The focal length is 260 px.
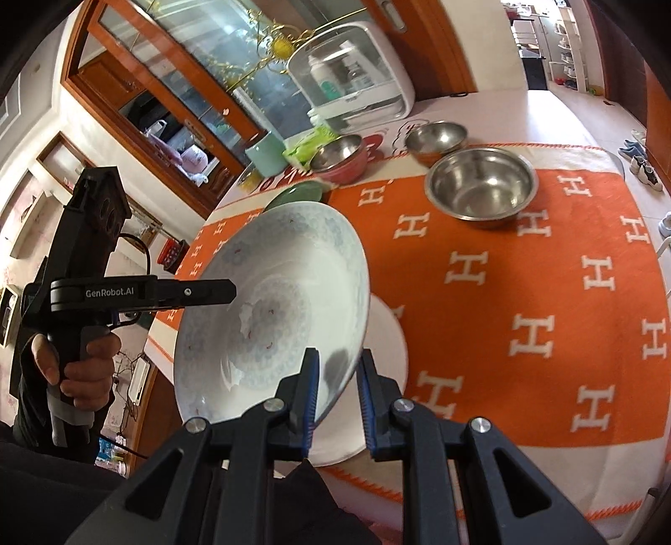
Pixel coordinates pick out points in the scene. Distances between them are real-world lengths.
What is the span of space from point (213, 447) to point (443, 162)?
38.4cm

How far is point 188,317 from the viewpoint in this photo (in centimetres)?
18.9

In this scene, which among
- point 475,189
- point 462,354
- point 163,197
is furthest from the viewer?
point 163,197

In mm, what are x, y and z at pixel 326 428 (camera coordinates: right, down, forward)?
(-11, 152, 249)

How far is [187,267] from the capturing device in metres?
0.717

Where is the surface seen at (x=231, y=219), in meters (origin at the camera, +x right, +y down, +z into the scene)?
(-0.315, -0.209, 0.703)

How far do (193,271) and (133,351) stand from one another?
1.529m

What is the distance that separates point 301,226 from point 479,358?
20.2cm

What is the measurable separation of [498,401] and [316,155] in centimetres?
52.2

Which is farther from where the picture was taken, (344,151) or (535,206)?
(344,151)

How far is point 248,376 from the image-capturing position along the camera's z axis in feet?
0.538

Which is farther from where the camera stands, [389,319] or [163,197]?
[163,197]

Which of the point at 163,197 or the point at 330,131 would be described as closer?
the point at 330,131

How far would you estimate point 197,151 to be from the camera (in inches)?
56.56

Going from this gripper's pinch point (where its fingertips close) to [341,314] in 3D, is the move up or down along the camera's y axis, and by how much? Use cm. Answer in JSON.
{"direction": "up", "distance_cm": 2.3}

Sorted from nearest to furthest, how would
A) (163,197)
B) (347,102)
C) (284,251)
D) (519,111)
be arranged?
(284,251)
(519,111)
(347,102)
(163,197)

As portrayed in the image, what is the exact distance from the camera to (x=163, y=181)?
1220 mm

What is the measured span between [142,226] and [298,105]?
1.565 metres

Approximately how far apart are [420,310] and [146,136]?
1.731 m

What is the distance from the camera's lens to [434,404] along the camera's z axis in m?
0.216

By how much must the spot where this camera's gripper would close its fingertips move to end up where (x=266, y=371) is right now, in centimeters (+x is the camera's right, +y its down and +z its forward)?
(-4.8, 1.8, 2.9)

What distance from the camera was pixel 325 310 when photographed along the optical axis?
5.75 inches

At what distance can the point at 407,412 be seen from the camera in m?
0.073

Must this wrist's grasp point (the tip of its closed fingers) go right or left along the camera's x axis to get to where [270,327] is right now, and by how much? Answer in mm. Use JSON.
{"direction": "left", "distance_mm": 46}

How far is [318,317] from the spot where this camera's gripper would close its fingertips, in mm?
29

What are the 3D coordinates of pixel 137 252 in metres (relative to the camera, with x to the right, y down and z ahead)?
(-1.469, -0.272, 1.459)

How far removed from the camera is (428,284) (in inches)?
11.29
